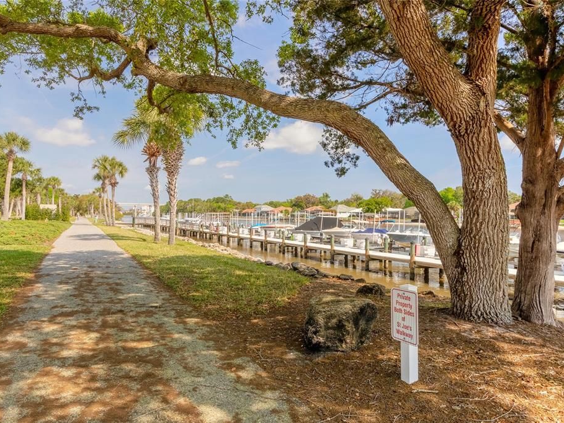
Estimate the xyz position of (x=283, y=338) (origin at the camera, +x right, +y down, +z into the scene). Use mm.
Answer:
(16, 1579, 4210)

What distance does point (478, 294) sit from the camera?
4298 millimetres

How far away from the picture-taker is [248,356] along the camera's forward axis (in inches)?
146

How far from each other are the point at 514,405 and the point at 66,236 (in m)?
22.4

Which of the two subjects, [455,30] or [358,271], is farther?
[358,271]

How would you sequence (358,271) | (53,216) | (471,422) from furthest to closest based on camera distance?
1. (53,216)
2. (358,271)
3. (471,422)

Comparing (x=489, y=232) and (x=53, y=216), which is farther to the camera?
(x=53, y=216)

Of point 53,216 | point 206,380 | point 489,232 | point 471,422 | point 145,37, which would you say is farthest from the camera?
point 53,216

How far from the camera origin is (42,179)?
2360 inches

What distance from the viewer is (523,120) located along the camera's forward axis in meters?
6.62

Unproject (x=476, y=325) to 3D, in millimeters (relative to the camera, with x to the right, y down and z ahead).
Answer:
(2409, 1416, 4158)

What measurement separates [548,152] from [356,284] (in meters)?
4.75

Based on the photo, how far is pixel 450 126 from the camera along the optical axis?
4318mm

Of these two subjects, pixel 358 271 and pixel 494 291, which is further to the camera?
pixel 358 271

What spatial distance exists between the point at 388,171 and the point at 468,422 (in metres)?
2.82

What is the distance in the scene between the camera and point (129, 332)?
432cm

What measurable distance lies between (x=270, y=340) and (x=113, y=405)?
190cm

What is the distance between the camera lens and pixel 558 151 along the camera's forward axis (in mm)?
4978

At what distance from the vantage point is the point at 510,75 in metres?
5.76

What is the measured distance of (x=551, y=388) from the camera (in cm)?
291

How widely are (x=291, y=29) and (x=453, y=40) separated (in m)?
3.06

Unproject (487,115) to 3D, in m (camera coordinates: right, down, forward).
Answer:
(2.56, -1.19, 4.18)

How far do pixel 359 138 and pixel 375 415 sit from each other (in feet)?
10.2
